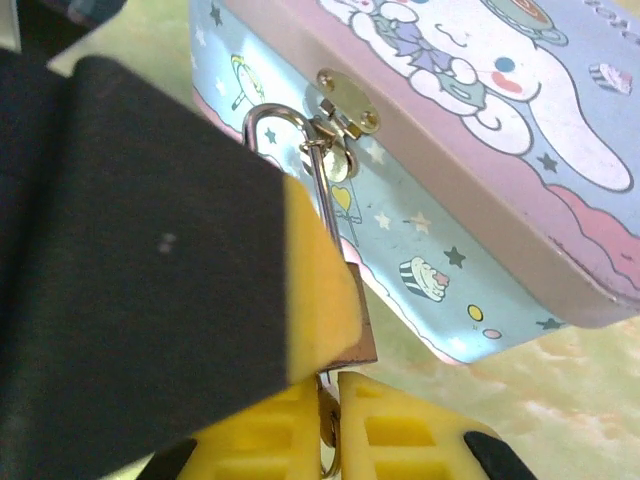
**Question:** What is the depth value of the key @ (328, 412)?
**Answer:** 8.1 centimeters or so.

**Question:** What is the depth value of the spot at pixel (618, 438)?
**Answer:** 15.7 centimeters or so.

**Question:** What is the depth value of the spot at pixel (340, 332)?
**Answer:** 6.8 centimeters or so.

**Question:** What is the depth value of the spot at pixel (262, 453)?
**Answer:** 6.0 centimeters or so.

